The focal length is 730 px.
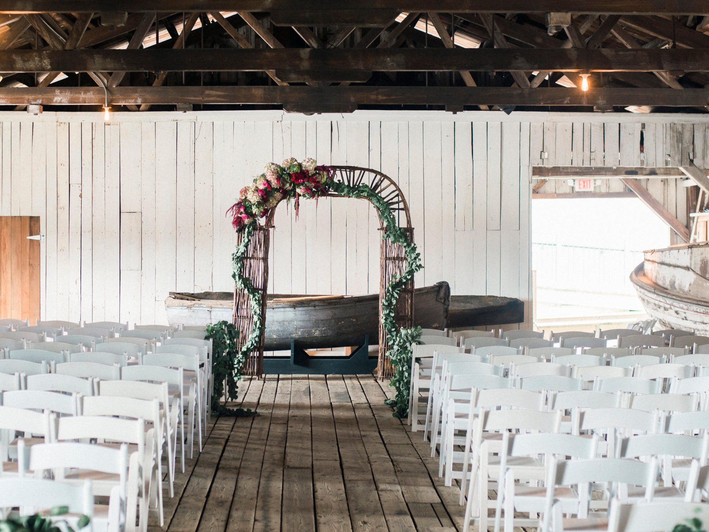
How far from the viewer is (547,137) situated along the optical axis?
1352cm

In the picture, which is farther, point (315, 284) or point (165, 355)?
point (315, 284)

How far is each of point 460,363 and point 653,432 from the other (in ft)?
6.15

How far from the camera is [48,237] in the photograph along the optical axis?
13.1m

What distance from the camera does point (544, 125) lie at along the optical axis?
44.3 feet

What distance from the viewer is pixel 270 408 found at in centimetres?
771

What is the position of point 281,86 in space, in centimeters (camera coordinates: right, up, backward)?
(-103, 253, -1027)

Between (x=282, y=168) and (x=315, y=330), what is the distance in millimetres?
2235

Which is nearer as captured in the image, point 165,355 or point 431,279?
point 165,355

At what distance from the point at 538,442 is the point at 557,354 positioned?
3.55m

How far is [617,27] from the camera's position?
33.7 feet

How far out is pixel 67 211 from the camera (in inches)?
517

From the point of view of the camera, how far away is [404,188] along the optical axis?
13.4m

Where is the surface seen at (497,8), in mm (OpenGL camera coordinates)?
(1258, 2261, -6473)

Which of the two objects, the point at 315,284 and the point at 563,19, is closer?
the point at 563,19

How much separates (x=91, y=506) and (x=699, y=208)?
16.9 metres

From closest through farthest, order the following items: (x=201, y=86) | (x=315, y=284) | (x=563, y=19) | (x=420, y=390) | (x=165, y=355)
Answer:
1. (x=165, y=355)
2. (x=563, y=19)
3. (x=420, y=390)
4. (x=201, y=86)
5. (x=315, y=284)

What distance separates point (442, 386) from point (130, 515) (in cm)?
307

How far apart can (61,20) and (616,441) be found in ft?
32.1

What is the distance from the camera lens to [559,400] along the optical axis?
420 centimetres

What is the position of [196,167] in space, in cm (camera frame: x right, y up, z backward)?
(-287, 178, -1319)

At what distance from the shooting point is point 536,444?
326 centimetres

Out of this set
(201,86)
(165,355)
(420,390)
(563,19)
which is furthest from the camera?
(201,86)
